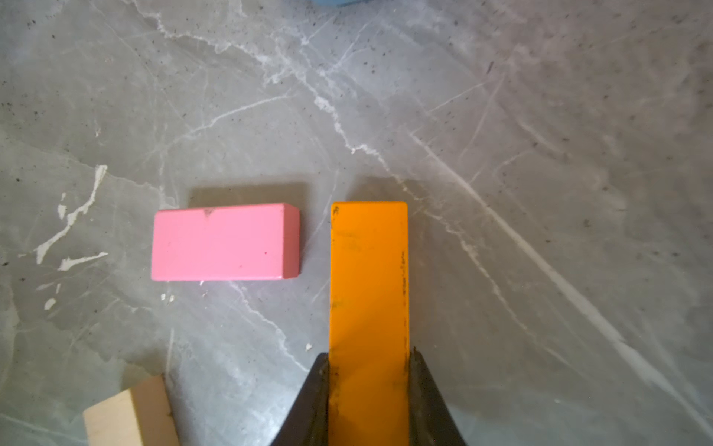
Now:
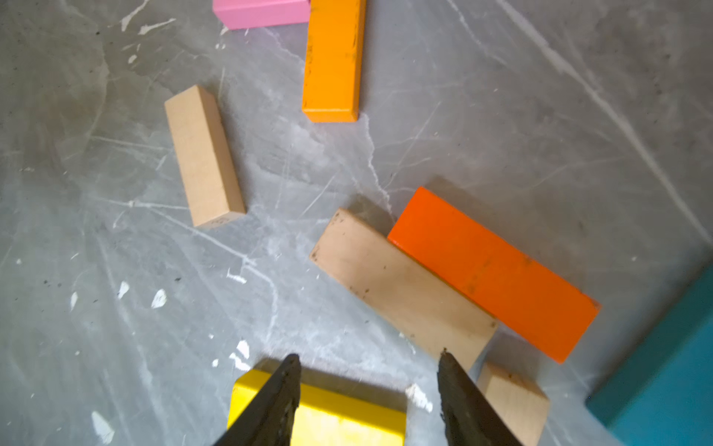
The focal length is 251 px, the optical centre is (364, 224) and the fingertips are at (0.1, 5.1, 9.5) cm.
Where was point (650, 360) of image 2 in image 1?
out of view
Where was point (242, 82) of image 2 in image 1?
[198, 353]
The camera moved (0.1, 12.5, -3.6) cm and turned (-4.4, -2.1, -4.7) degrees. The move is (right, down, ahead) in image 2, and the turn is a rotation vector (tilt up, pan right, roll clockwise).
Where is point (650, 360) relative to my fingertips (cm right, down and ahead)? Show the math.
Match in image 1: out of view, so can't triangulate
Depth ~ 10.6 cm
Right of the camera ~ 12.1 cm
Down from the camera ~ 5.4 cm
Offset = (right, down, depth) - fingertips = (12.1, 5.4, 10.6) - (0.1, 5.1, 9.5) = (12.0, 0.3, 1.1) cm
Is that point where the fingertips would close? no
